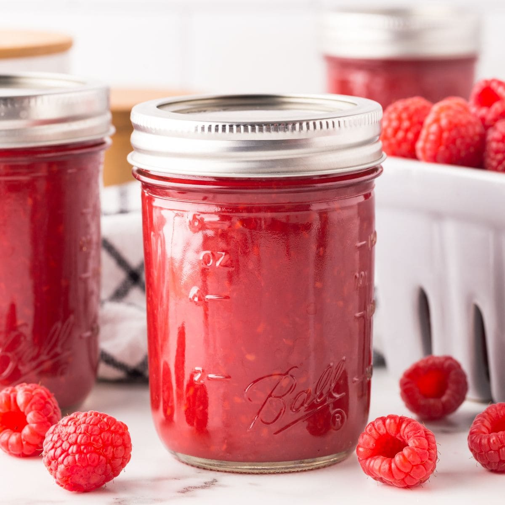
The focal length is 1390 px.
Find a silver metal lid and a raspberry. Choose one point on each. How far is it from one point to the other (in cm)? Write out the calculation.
Silver metal lid: at (255, 134), depth: about 37.5 cm
Raspberry: at (86, 450), depth: about 38.2 cm
Difference in the image plane: about 9.7 cm
Depth difference = 38.2 - 37.5 = 0.7 cm
Distance = sqrt(difference in the image plane^2 + depth difference^2) = sqrt(9.7^2 + 0.7^2) = 9.7 cm
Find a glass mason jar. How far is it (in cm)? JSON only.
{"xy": [257, 274], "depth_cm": 38.2}
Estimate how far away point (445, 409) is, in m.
0.438
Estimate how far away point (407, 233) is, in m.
0.460
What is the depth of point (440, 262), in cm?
45.5
